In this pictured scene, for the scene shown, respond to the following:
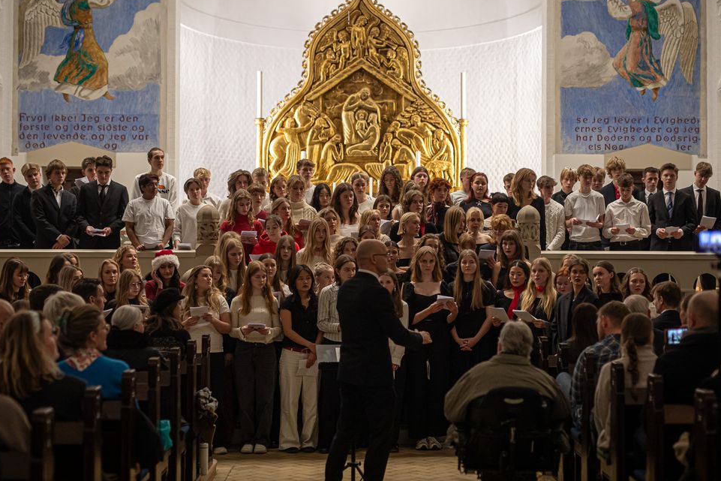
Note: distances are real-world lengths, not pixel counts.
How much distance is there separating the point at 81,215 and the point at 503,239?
203 inches

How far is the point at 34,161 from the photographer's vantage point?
17599mm

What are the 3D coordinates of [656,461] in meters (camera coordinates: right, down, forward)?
(1.50, 1.12, 5.71)

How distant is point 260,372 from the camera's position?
10.1 m

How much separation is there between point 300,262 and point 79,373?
5.05 metres

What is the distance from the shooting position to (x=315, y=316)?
399 inches

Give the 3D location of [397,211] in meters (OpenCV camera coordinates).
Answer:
(0.40, -0.31, 12.12)

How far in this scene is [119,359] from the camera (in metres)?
7.00

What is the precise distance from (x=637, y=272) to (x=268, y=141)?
9.90 meters

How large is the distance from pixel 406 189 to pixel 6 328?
771cm

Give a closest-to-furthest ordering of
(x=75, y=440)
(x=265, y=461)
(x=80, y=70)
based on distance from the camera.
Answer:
(x=75, y=440) → (x=265, y=461) → (x=80, y=70)

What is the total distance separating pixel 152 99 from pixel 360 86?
11.5 feet

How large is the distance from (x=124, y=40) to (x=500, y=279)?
957cm

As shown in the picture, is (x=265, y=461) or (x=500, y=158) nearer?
(x=265, y=461)

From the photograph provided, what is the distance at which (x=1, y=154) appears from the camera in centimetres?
1762

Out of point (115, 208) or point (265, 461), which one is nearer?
point (265, 461)

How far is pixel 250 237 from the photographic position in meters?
11.1

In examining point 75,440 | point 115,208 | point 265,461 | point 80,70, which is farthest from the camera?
point 80,70

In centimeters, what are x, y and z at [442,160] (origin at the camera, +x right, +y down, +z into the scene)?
(137, -133, 1890)

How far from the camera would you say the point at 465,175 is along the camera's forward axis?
13.6 metres

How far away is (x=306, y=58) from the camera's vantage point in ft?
62.5

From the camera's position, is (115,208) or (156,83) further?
(156,83)

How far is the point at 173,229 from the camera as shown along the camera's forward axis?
12.7 m
